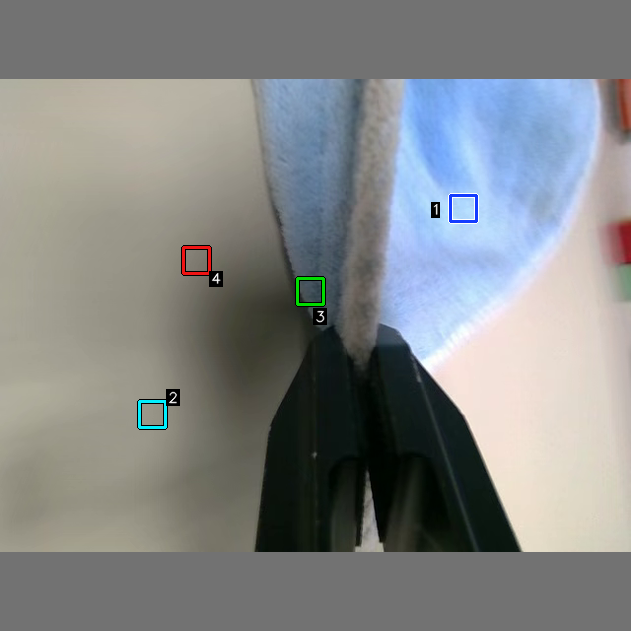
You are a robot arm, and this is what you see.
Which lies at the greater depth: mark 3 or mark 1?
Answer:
mark 1
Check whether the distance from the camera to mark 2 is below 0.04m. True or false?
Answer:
False
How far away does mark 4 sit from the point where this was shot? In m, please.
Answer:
0.090
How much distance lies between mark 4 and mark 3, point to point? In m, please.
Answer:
0.028
